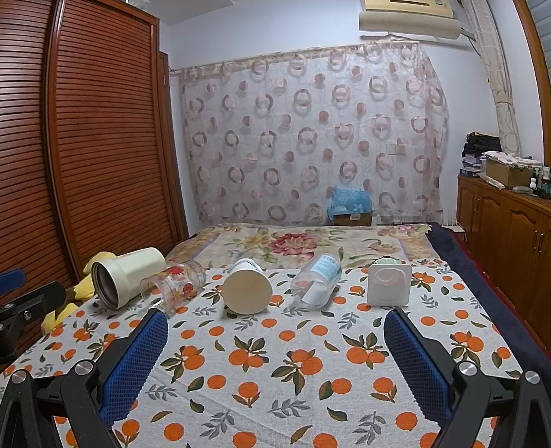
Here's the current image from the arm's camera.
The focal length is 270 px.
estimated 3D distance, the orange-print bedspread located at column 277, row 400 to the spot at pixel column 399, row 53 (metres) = 2.4
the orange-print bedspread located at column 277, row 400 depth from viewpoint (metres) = 0.2
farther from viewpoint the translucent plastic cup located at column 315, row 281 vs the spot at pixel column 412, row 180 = spot at pixel column 412, row 180
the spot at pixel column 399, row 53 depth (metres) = 1.7
